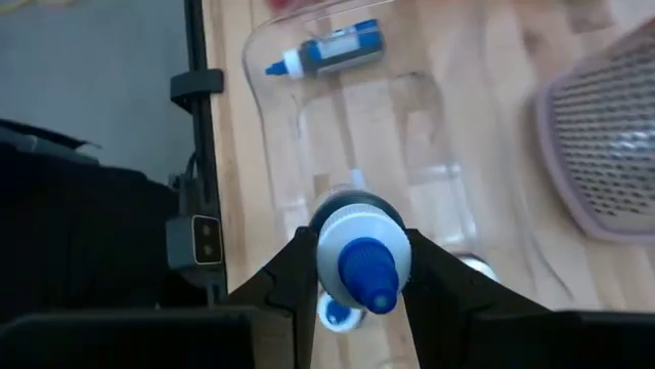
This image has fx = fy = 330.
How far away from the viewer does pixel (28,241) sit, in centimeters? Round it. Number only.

55

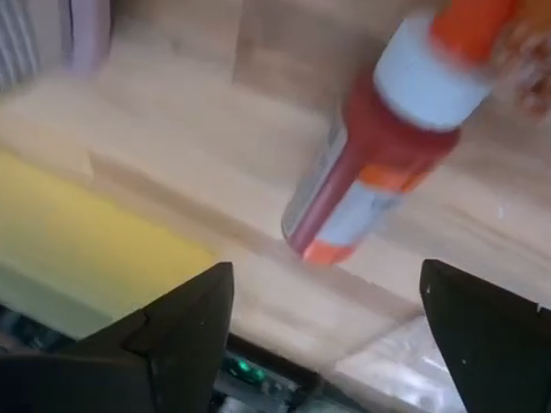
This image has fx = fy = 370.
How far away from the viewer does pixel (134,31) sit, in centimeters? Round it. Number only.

15

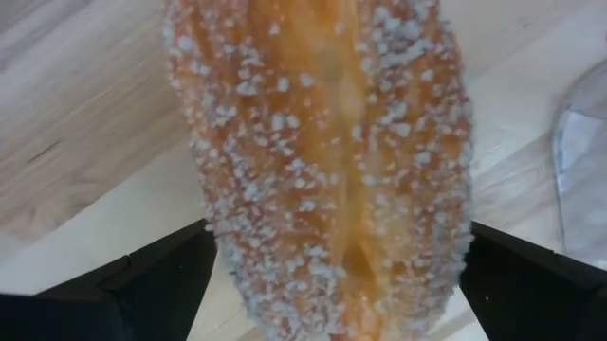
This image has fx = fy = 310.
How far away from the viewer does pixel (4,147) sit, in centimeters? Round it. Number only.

10

